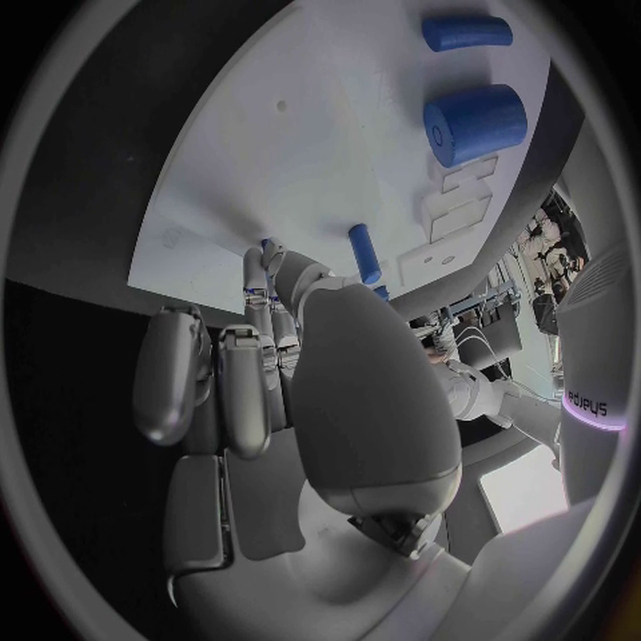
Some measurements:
[request] Estimate how far from the lens point x=250, y=199 is. [cm] Reply in plain English.
[reply] 10.1 cm from the camera.
[request] Is point x=394, y=290 farther from the camera than point x=461, y=199, or is it the other way around? Reply in plain English.
[reply] My answer is point x=394, y=290.
[request] Check whether the distance from the camera to point x=196, y=147 exceeds 14 cm.
[reply] No
[request] Let me check the distance from point x=307, y=198 to point x=417, y=156. [cm] Reply in plain English.
[reply] Best guess: 8.3 cm.
[request] What's the difference between how far point x=218, y=274 is and how far point x=417, y=156 is from the camera in cm? Reply in plain English.
[reply] Just about 7.5 cm.
